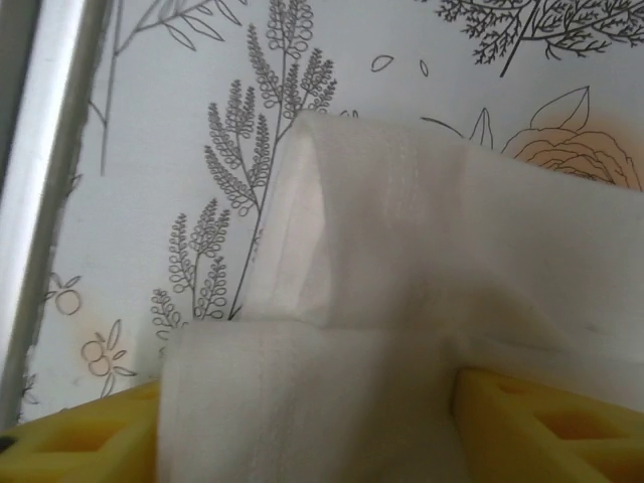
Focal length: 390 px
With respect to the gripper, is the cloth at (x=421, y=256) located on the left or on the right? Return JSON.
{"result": "right"}
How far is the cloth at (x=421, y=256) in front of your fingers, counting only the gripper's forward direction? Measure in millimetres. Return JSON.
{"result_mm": 6}
